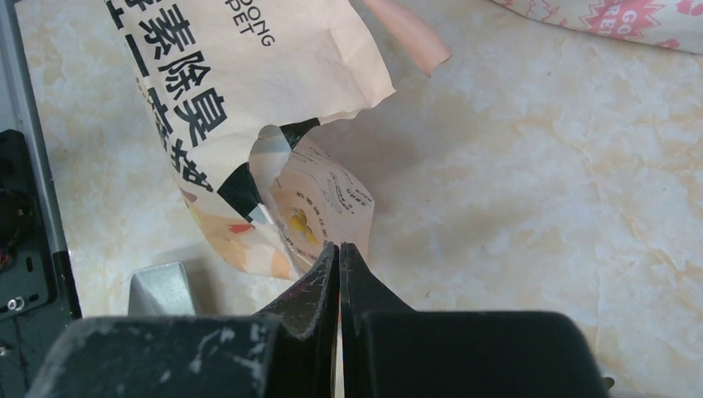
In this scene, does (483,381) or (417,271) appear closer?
(483,381)

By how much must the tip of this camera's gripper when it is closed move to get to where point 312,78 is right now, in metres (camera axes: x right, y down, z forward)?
(-0.014, -0.077, 0.014)

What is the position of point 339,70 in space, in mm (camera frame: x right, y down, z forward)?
(-6, -61, 165)

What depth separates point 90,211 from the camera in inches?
14.86

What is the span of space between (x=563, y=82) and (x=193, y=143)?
319mm

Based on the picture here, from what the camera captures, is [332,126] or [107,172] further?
[107,172]

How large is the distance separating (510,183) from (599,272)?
0.103 metres

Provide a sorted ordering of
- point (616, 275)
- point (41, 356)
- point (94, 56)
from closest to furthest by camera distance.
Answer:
point (616, 275) < point (41, 356) < point (94, 56)

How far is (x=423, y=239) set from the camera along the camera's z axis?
1.061ft

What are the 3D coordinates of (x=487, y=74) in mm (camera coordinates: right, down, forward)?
(126, -119, 333)

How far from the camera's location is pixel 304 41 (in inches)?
6.66

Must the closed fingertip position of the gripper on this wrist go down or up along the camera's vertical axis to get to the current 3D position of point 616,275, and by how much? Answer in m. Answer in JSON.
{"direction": "down", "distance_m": 0.042}

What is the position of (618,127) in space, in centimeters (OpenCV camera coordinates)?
(23.3, -6.5, 31.0)

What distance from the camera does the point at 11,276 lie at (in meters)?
0.367

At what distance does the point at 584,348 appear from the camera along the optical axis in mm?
32

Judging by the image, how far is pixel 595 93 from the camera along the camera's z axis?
31.7cm

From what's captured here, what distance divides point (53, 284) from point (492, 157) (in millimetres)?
456

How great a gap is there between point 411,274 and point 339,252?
20.3cm

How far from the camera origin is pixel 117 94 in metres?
0.390

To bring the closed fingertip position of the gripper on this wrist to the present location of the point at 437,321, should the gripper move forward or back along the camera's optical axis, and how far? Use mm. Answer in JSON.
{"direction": "back", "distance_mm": 115}

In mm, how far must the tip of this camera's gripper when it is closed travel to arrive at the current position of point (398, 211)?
187

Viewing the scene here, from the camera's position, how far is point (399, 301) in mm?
86

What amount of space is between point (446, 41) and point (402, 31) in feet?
0.669

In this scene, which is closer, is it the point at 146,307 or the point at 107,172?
the point at 146,307

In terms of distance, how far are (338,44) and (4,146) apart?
0.438 meters

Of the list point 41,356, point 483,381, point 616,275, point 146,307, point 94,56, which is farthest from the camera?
point 94,56

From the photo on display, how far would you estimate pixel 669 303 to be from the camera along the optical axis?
28.8 cm
